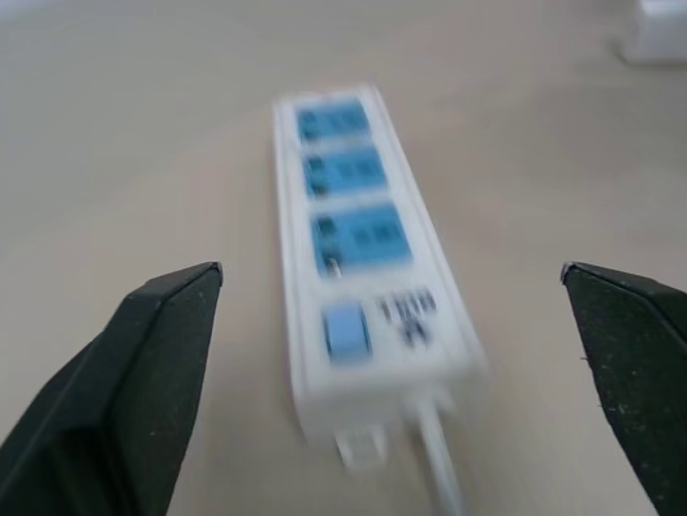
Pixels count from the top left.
What is the distance between the camera and the spot at pixel 345,503? Answer: ~157 mm
Report the point-to-point distance between the strip at 367,267 and the spot at pixel 109,498. Answer: ~114 mm
Which lies at a shorter distance from the camera: the spot at pixel 188,308 or the strip at 367,267? Answer: the spot at pixel 188,308
The spot at pixel 406,344 or the spot at pixel 574,67: which one is nearer the camera? Answer: the spot at pixel 406,344
